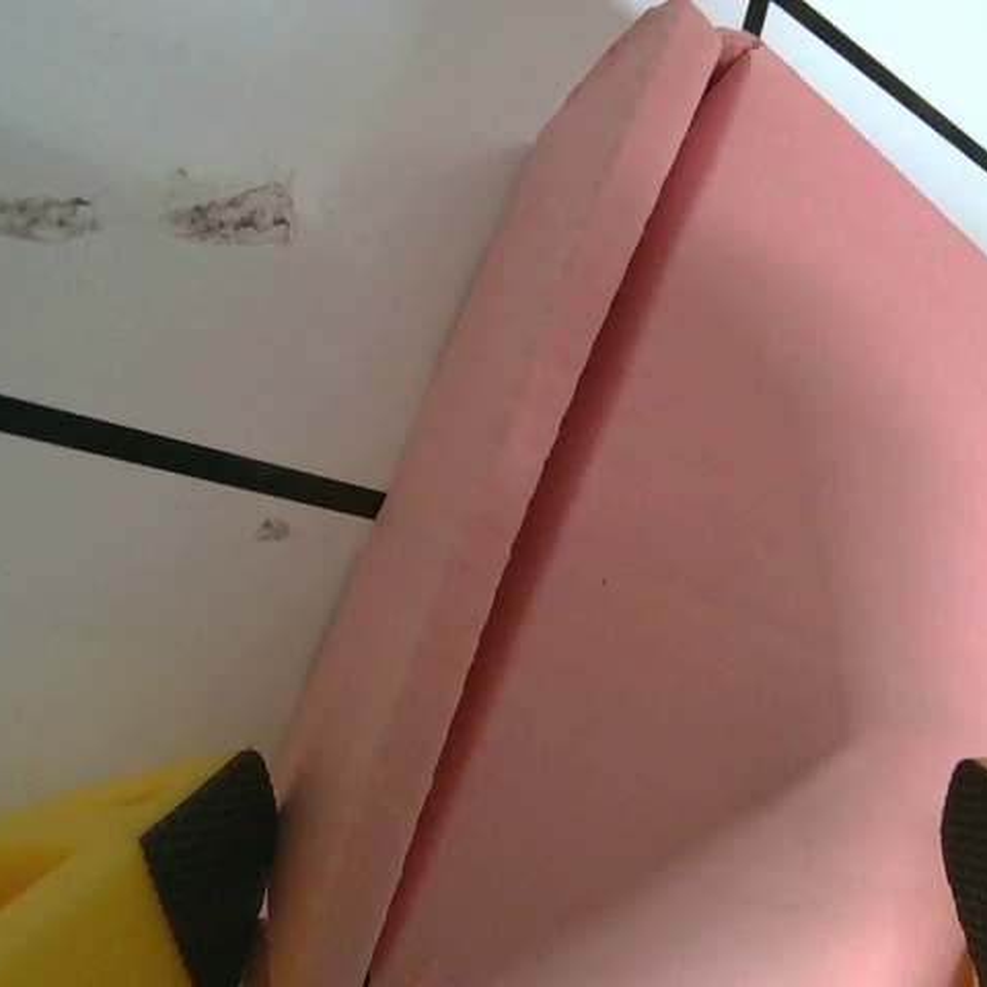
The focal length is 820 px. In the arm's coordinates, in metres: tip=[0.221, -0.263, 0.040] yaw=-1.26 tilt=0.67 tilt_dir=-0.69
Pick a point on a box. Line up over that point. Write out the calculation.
Box: pixel (768, 515)
Where the gripper would land: (610, 794)
Offset right in the picture ≈ 0.017 m
Offset up in the picture ≈ 0.031 m
Picture right, in the arm's axes = (cos(yaw), sin(yaw)) = (cos(-1.26), sin(-1.26)) = (0.306, -0.952)
Picture up, in the arm's axes = (-sin(yaw), cos(yaw)) = (0.952, 0.306)
Move = offset right × picture right + offset up × picture up = 0.017 × (0.306, -0.952) + 0.031 × (0.952, 0.306) = (0.035, -0.007) m
New position = tip + move = (0.221, -0.263) + (0.035, -0.007) = (0.256, -0.270) m
Distance to move = √(0.035² + (-0.007)²) = 0.036 m
Lined up before the move (within 0.02 m)? 0.036 ≥ 0.02, so no
